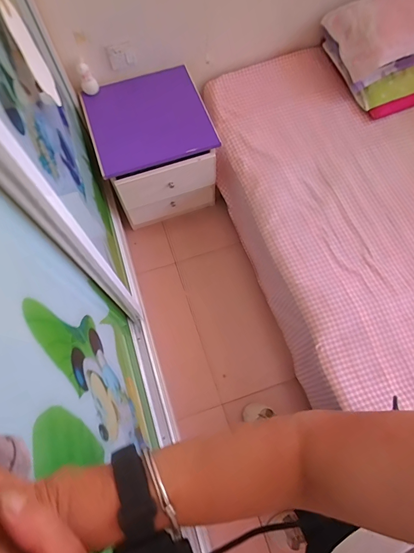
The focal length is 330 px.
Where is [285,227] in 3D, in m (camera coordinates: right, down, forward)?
(0.267, -0.165, 1.136)

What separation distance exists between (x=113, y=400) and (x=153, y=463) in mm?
454

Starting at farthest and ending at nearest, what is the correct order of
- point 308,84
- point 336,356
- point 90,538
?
point 308,84 → point 336,356 → point 90,538

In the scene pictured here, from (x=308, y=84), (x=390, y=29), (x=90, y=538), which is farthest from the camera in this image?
(x=308, y=84)

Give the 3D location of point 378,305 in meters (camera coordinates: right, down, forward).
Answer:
(0.519, 0.087, 1.009)

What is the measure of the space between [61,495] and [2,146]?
37.1 cm

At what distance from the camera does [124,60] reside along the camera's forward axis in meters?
1.19

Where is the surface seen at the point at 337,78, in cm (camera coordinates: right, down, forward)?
(50.4, -76.5, 128.6)

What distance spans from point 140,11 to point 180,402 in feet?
4.47

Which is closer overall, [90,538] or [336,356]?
[90,538]

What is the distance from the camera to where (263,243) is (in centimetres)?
115.7

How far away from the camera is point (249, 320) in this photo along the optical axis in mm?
1304

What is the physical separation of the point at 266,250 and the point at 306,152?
0.41 meters

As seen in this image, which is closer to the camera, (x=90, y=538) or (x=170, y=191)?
(x=90, y=538)

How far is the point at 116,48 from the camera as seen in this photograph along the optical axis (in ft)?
3.83

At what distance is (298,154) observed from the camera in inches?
47.80

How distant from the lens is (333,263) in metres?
1.07

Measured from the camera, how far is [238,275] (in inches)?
52.92

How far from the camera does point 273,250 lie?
1.11 m

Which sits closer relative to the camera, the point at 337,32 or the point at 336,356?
the point at 336,356

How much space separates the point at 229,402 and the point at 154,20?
53.00 inches

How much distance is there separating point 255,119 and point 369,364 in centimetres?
96.0

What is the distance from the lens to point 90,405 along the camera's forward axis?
22.06 inches
